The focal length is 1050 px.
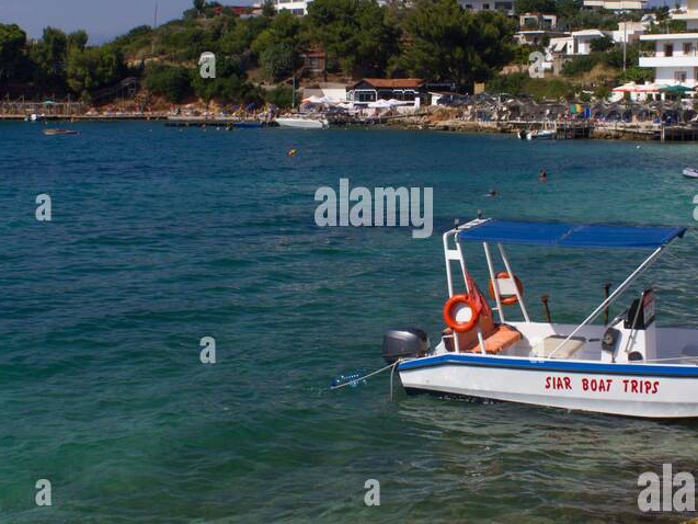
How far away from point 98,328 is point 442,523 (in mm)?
13597

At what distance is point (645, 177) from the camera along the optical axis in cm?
6094

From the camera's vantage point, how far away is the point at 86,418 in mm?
18840

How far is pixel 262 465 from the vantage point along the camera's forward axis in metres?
16.5

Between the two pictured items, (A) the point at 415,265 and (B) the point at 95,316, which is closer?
(B) the point at 95,316

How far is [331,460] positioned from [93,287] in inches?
611

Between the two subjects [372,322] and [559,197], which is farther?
[559,197]

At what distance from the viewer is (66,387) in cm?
2070

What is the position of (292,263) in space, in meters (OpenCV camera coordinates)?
(-1.86, 0.05, 34.49)

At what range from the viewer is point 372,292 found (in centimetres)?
2928

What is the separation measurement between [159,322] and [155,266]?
8.14m

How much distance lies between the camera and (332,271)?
108 feet

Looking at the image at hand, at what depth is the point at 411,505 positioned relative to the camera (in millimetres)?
14623

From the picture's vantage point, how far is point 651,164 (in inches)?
2669

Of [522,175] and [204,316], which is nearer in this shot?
[204,316]

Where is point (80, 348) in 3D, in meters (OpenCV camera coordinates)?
(-5.98, 1.92, 23.57)

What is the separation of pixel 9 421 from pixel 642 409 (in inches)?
433

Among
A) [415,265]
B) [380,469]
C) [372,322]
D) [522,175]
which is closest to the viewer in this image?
[380,469]

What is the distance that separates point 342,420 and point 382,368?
224cm

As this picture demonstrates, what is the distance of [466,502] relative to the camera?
1464cm

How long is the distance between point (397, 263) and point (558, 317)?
931cm

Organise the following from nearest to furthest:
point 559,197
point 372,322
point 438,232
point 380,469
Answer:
point 380,469 < point 372,322 < point 438,232 < point 559,197

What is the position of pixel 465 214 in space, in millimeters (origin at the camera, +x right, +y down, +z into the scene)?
(5135, -2105, 46325)
